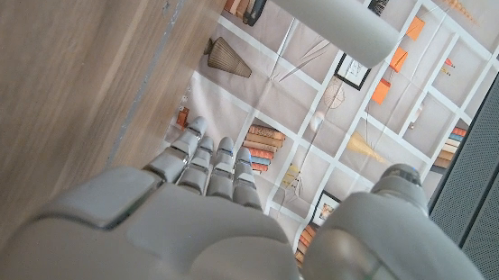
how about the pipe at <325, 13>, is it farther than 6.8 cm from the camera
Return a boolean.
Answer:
true
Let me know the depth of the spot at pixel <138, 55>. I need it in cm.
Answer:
~21.7 cm
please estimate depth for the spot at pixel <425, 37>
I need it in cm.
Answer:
~64.4 cm
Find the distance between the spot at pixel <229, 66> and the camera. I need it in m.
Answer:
~0.542 m
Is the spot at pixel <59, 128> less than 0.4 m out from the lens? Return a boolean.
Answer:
true
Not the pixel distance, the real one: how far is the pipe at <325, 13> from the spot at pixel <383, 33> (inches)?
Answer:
~1.7 in
